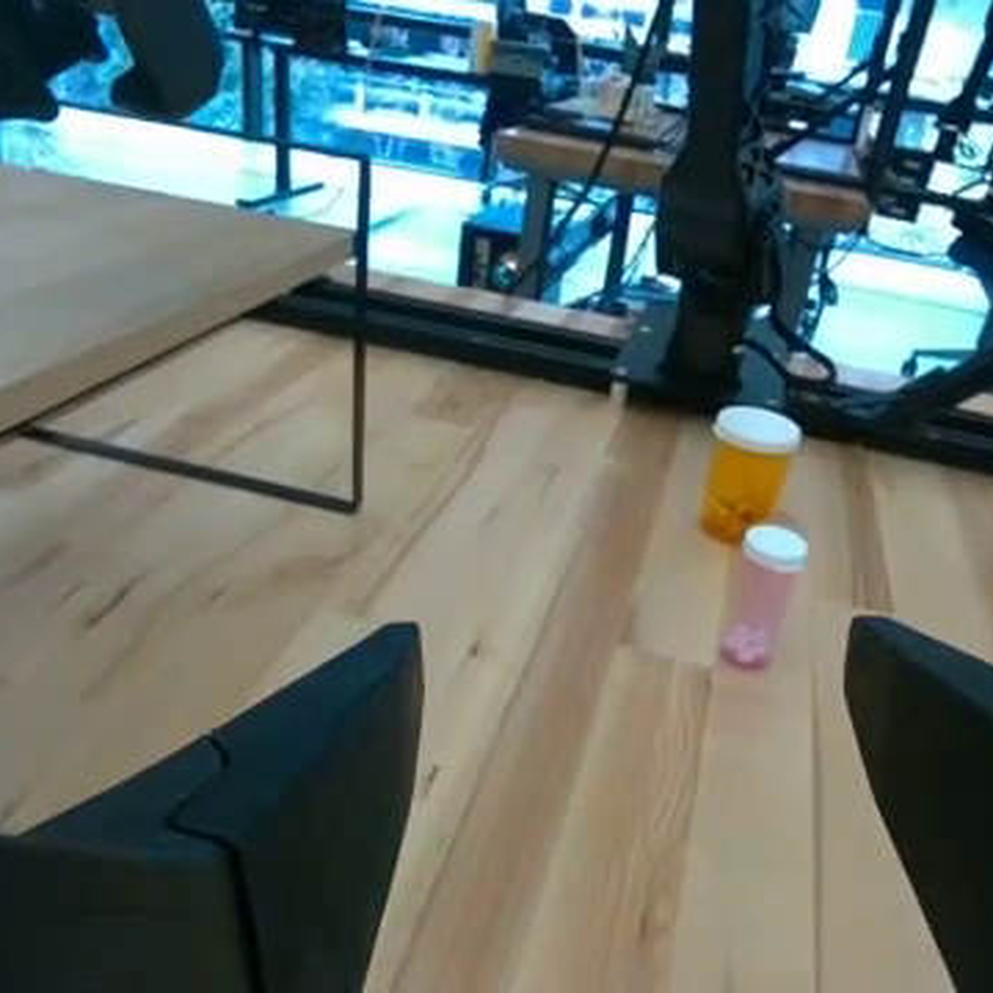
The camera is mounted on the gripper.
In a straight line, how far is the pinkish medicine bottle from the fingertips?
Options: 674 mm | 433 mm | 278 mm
278 mm
